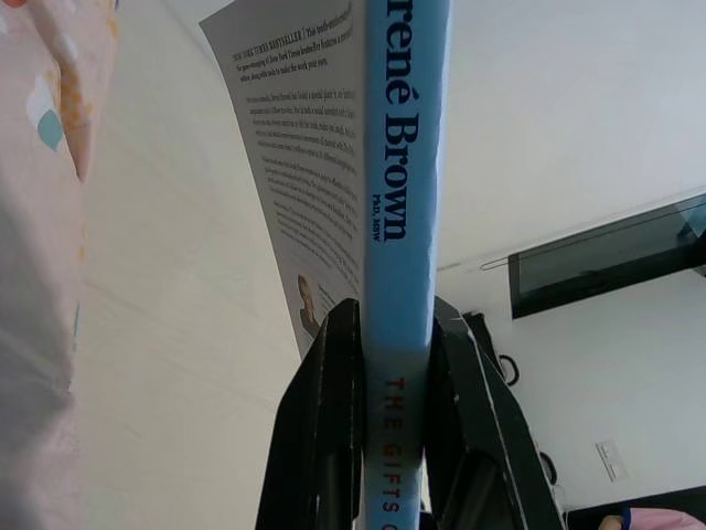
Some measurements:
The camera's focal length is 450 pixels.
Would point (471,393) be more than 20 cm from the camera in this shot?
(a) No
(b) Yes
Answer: a
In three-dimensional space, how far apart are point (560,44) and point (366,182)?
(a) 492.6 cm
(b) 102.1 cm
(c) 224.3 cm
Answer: b
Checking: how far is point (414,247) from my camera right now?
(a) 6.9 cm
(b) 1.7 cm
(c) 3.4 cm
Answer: a
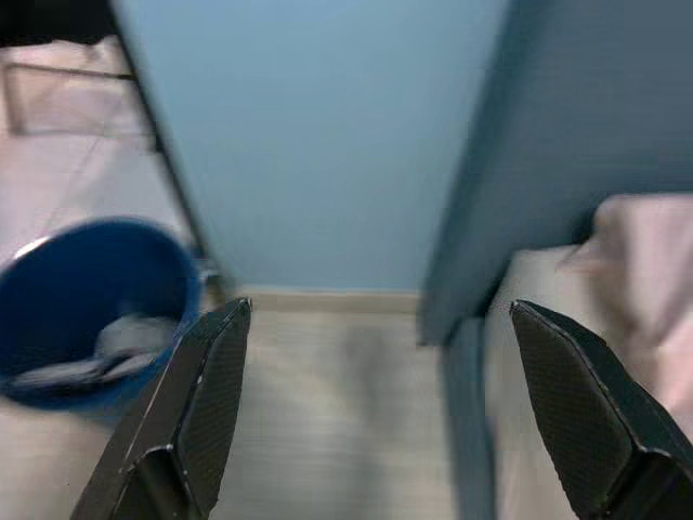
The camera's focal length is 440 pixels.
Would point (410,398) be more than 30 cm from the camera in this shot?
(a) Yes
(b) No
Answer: a
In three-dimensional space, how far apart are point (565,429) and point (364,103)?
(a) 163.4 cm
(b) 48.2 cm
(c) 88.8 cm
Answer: b
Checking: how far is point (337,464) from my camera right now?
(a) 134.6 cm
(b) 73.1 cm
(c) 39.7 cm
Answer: b
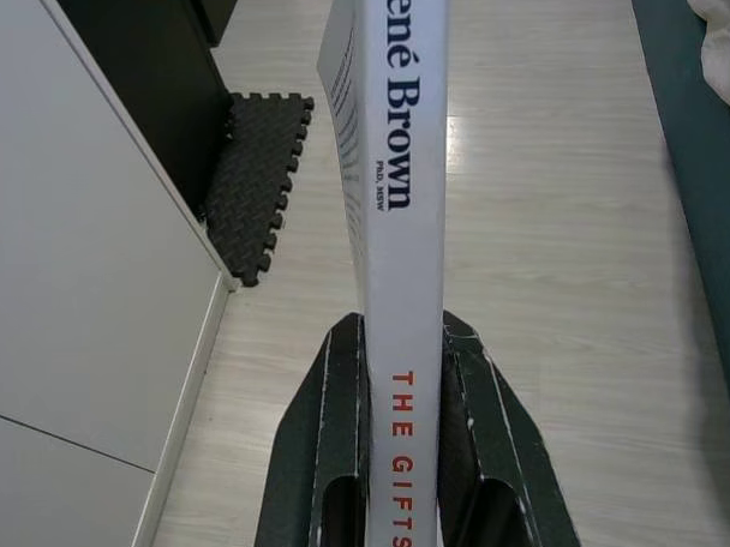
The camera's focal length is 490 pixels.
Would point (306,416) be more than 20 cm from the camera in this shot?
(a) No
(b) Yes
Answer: a
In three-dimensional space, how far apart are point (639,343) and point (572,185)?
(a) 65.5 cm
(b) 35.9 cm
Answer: b
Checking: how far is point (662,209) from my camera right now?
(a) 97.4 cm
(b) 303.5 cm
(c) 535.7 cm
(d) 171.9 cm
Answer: a
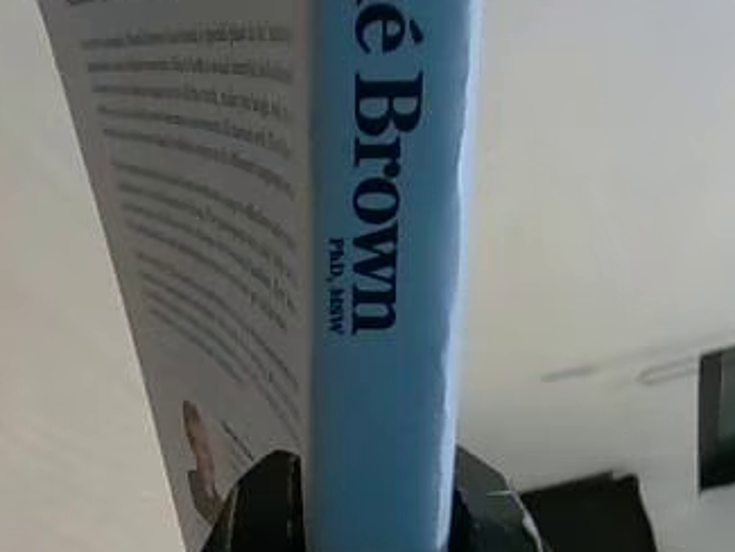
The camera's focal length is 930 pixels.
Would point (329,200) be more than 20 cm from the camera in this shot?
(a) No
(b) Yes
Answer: a
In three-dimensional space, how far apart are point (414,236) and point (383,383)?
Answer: 1.1 cm
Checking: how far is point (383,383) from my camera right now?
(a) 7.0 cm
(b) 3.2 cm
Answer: a
